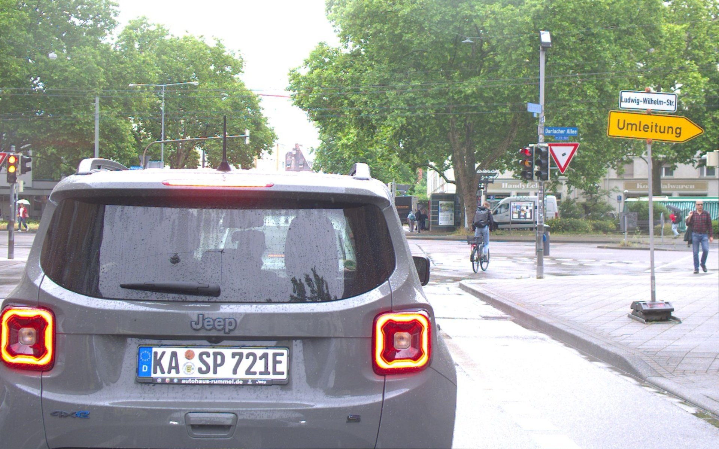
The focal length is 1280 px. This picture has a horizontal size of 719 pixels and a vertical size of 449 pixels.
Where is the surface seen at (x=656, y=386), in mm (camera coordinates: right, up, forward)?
(2772, -1538, 11894)

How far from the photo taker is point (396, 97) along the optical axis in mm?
71577

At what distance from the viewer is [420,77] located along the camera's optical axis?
7206cm

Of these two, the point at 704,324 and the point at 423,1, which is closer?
the point at 704,324

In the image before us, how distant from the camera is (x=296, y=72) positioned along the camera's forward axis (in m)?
76.7

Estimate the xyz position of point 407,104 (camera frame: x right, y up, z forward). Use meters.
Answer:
(2.79, 6.34, 70.86)

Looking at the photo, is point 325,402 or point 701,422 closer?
point 325,402

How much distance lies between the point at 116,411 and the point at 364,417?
0.84m

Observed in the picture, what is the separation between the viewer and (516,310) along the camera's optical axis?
801 inches

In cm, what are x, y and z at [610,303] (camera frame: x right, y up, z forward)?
(393, -129, 1993)

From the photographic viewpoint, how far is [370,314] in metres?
4.47

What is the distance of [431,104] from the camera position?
71175 mm

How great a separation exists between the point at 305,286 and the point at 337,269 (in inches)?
6.8

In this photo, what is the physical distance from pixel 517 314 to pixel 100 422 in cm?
1613

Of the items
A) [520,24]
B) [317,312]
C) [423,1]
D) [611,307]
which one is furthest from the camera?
[423,1]

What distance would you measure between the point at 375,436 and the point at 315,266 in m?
0.61

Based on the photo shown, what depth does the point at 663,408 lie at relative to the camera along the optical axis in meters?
10.3

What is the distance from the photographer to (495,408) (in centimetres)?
1003

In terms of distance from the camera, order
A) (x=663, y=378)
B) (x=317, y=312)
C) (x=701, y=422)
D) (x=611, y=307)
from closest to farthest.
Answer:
1. (x=317, y=312)
2. (x=701, y=422)
3. (x=663, y=378)
4. (x=611, y=307)

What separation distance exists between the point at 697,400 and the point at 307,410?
22.8 ft

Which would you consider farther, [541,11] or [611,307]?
[541,11]

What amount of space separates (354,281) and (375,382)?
0.37 metres

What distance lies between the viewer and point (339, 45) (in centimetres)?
7766
